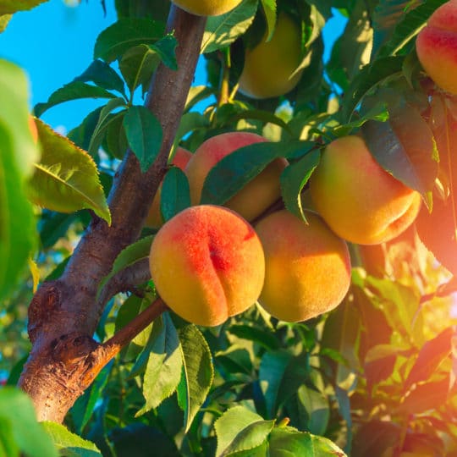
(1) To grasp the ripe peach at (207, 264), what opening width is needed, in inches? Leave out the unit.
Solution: 2.8
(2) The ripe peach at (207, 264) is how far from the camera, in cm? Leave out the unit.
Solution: 61.1
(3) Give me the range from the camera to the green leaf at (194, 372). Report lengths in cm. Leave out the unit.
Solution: 70.9
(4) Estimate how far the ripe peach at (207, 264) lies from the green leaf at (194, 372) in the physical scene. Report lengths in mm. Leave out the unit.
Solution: 126
